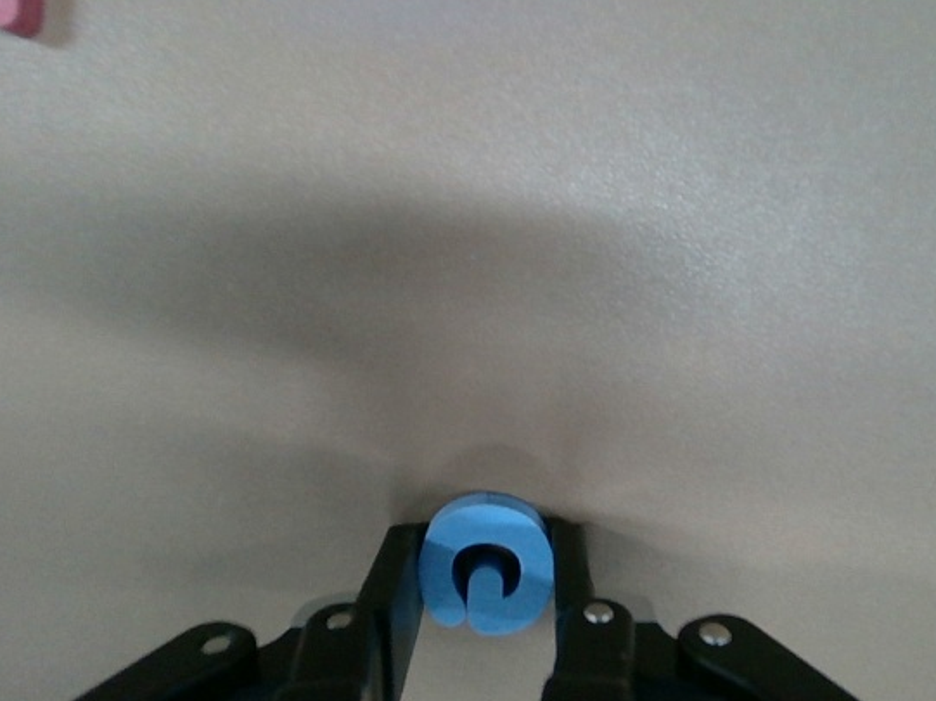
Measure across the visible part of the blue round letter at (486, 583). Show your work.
Real span: about 3.2 cm
Opposite edges: (486, 492), (486, 636)
Apparent span = 636 - 492 = 144 px
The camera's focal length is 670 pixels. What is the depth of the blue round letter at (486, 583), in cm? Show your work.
Distance = focal length * real span / apparent span = 670 * 3.2 / 144 = 14.9 cm
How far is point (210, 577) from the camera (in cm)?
15.4
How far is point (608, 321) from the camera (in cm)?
14.9
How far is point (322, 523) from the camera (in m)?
0.153
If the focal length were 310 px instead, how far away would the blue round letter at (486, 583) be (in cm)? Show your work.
Distance = focal length * real span / apparent span = 310 * 3.2 / 144 = 6.9 cm
